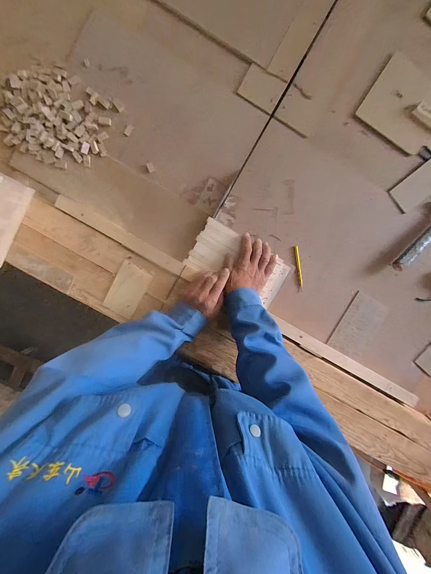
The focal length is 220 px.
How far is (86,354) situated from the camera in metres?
0.364

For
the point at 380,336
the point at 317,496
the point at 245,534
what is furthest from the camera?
the point at 380,336

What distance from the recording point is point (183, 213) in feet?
1.832

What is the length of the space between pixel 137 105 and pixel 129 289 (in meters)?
0.454

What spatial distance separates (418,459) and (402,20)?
44.32 inches

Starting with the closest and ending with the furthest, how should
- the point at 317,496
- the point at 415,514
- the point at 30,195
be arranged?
the point at 317,496
the point at 30,195
the point at 415,514

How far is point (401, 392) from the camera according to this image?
56.9cm

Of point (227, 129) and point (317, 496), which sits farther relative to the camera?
point (227, 129)

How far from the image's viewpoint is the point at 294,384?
0.372m

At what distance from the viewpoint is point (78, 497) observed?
0.181 metres

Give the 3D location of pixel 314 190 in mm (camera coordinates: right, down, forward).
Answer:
(254, -248, 561)

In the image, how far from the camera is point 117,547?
0.422 feet

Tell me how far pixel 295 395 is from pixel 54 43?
92.6 centimetres

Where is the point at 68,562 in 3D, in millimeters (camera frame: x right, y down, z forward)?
(-82, 154, 123)

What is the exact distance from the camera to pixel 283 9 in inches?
20.49

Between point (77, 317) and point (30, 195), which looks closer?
point (30, 195)

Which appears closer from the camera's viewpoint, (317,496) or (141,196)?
(317,496)

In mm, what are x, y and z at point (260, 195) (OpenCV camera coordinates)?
(115, -237, 566)

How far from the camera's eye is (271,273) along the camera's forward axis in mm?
536

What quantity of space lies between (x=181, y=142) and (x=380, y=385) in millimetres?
805

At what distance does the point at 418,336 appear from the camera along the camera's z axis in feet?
1.944

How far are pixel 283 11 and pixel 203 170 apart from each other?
407mm

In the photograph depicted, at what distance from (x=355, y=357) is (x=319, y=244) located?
1.064ft
